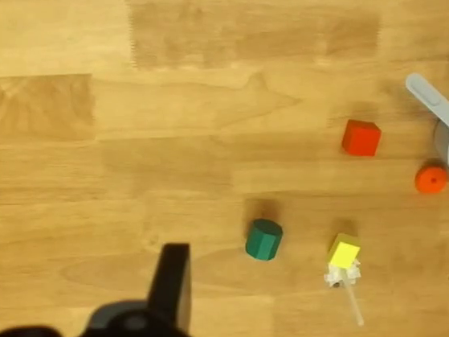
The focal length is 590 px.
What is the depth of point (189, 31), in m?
0.63
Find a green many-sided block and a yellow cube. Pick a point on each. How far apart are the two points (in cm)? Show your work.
Green many-sided block: at (267, 232), depth ~ 71.1 cm
Yellow cube: at (346, 244), depth ~ 73.0 cm
Difference across the image ~ 10.0 cm
Depth difference = 73.0 - 71.1 = 1.9 cm
Total distance = sqrt(difference across the image**2 + depth difference**2) = sqrt(10.0**2 + 1.9**2) = 10.2 cm
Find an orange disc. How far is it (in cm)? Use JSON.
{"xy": [431, 178], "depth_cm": 72.3}
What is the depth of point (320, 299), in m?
0.80
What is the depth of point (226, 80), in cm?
65.7
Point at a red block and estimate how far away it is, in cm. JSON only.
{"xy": [360, 141], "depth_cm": 67.4}
